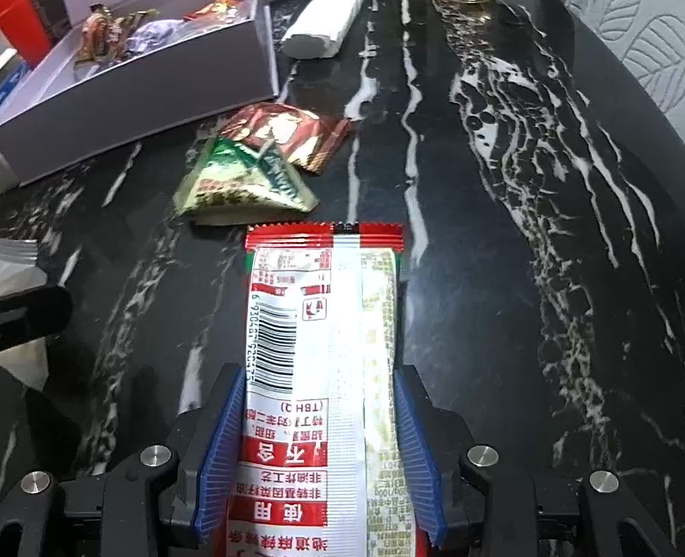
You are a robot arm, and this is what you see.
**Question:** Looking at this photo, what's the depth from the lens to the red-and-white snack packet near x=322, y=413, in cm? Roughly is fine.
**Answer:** 12 cm

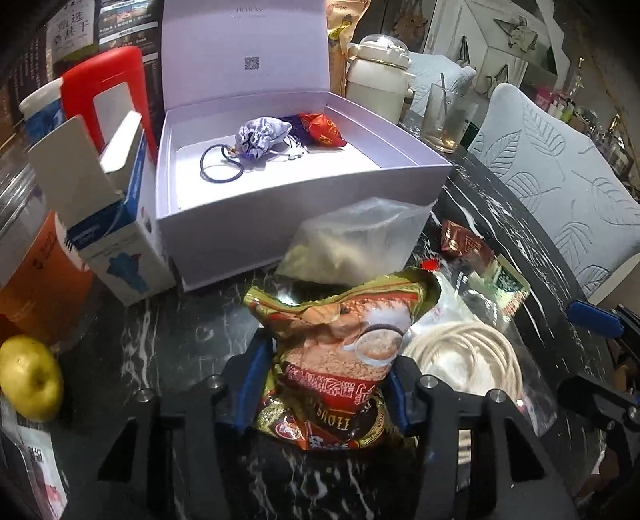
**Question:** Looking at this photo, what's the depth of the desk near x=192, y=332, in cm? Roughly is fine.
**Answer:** 12 cm

